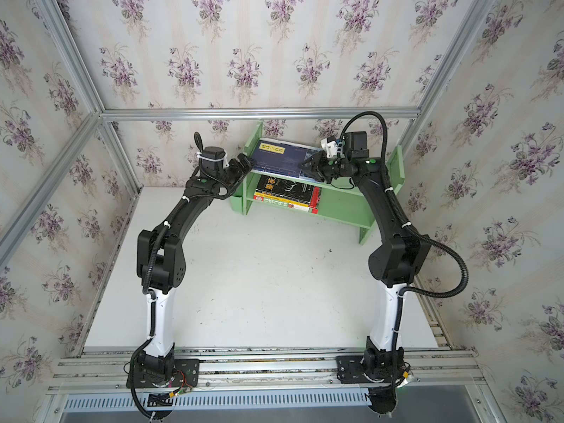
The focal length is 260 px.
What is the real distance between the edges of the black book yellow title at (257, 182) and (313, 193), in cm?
21.7
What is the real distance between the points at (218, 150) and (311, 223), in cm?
55.6
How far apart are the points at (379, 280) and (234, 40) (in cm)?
85.1
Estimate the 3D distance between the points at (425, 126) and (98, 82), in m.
1.242
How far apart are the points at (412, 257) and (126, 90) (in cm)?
108.1
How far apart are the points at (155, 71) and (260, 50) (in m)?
0.378
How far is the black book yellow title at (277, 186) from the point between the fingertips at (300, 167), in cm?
14.2
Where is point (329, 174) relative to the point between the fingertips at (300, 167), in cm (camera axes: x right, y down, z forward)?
7.0, 3.7, -9.5
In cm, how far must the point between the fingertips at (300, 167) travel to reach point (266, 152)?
14.6
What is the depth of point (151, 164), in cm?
119.4
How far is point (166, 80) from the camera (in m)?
0.942
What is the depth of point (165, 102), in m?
1.011
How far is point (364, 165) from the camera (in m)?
0.656
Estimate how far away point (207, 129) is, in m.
1.086
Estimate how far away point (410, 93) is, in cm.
96.0
